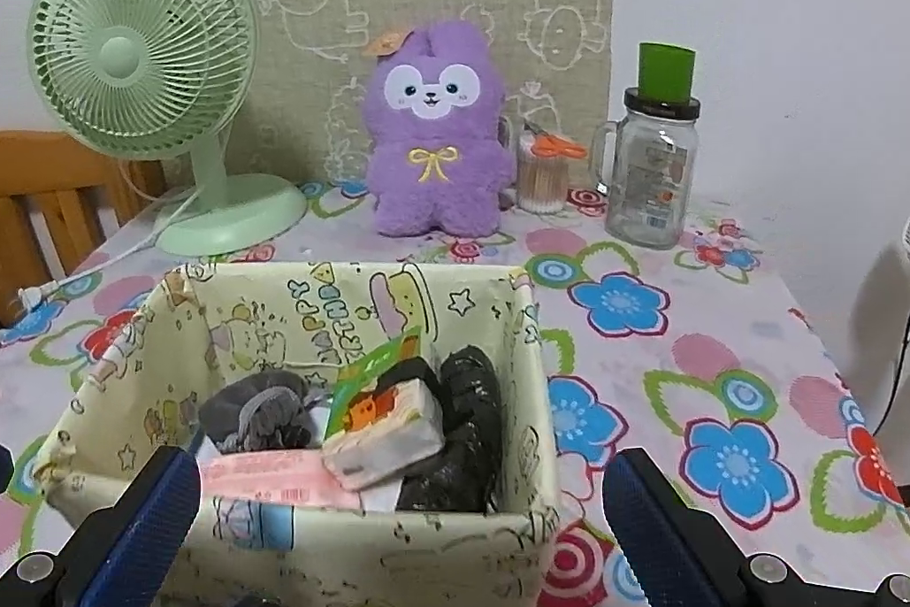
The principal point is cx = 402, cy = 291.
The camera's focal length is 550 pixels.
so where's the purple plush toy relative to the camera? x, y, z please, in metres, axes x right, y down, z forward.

(0.037, -0.123, 0.478)

